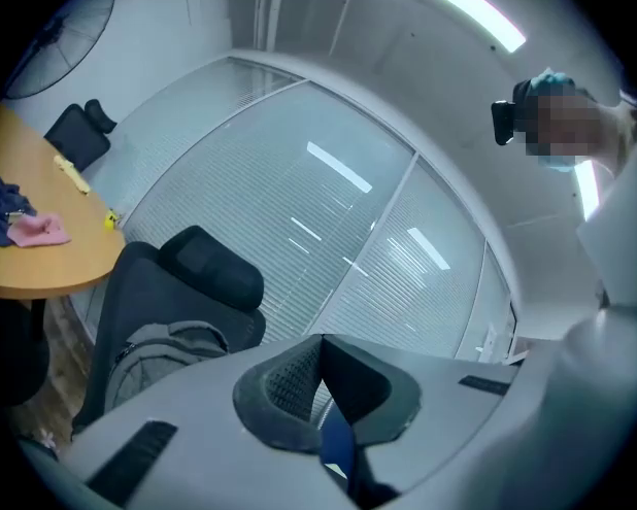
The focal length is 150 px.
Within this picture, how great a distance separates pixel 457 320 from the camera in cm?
88.8

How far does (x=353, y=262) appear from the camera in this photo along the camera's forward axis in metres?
0.756

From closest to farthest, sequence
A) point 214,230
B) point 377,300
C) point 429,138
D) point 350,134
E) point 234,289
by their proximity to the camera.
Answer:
point 234,289
point 214,230
point 377,300
point 350,134
point 429,138

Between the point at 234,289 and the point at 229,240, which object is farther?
the point at 229,240

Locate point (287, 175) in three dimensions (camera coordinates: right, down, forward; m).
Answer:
(-0.164, -0.414, 0.753)

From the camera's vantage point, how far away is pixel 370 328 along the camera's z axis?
0.714 meters

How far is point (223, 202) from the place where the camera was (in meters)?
0.656

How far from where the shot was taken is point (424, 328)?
0.795m

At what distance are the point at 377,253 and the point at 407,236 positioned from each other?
0.851ft

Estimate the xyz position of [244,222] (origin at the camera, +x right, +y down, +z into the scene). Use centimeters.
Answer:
(-33.8, -15.2, 67.0)

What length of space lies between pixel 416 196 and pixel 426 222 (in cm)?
19.2

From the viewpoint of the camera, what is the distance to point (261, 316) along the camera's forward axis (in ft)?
1.910

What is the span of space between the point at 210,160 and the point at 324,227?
712mm

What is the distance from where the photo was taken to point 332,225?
2.524 ft

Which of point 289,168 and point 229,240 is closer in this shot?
point 229,240

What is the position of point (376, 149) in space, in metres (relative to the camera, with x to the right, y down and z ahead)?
(0.408, -0.746, 0.943)

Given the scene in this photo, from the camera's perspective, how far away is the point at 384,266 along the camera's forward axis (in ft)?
2.581

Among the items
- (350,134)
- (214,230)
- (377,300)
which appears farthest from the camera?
(350,134)

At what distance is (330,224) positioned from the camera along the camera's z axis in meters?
0.768

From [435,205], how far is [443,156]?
2.456 feet

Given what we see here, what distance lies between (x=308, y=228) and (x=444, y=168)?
1445 mm

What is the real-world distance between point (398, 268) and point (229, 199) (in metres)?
0.944

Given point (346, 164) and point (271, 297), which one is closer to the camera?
point (271, 297)
